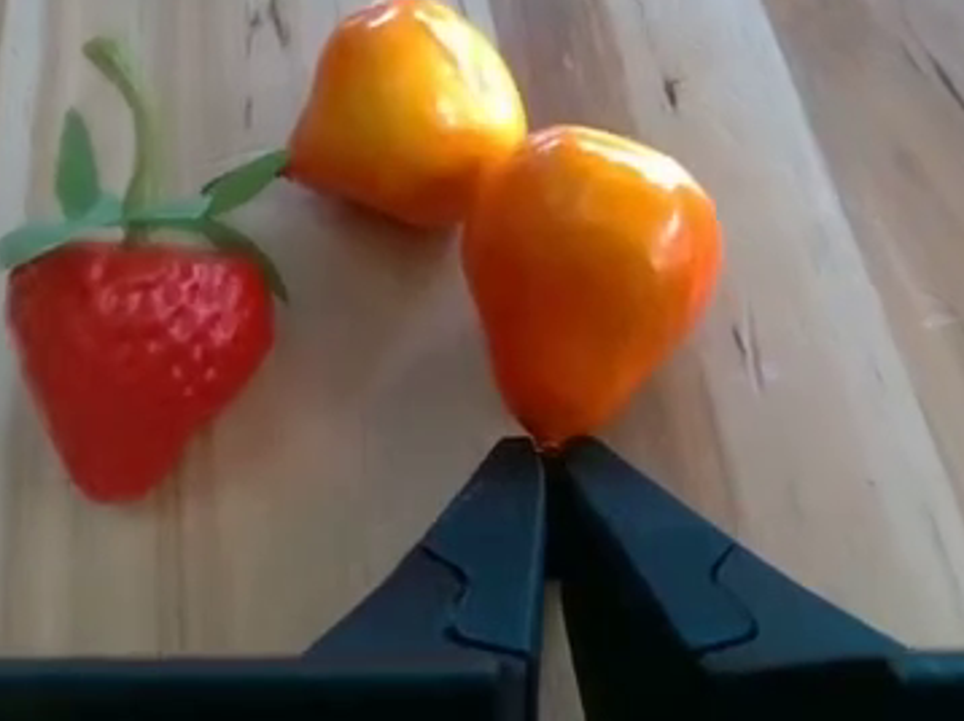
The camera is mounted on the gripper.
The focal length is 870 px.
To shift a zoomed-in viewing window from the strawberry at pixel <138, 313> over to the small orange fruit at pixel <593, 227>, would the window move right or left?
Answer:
right
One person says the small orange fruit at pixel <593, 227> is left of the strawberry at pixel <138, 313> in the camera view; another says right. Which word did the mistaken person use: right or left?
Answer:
left
